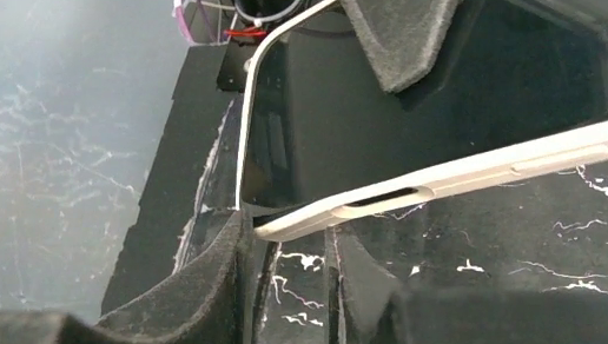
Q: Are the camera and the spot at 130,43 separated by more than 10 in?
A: yes
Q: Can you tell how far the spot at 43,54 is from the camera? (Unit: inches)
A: 21.8 in
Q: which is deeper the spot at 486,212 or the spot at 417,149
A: the spot at 486,212
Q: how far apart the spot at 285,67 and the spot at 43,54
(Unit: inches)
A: 19.3 in
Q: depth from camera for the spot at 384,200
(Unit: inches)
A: 4.8 in
